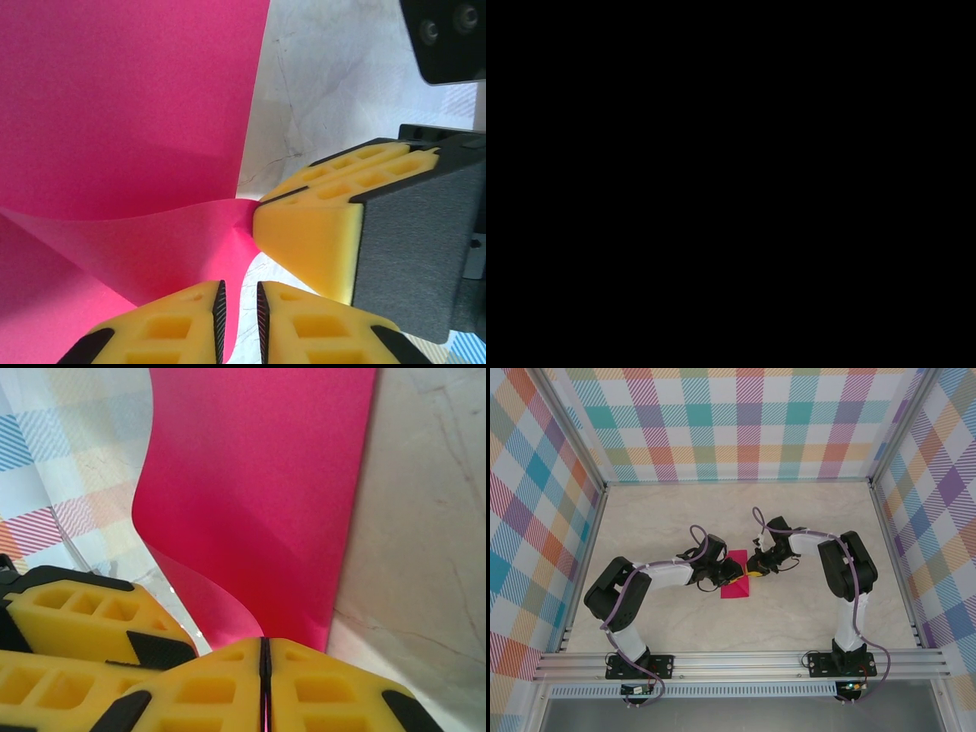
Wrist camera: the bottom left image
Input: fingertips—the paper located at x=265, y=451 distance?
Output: Around 2.2 in, I'd say.
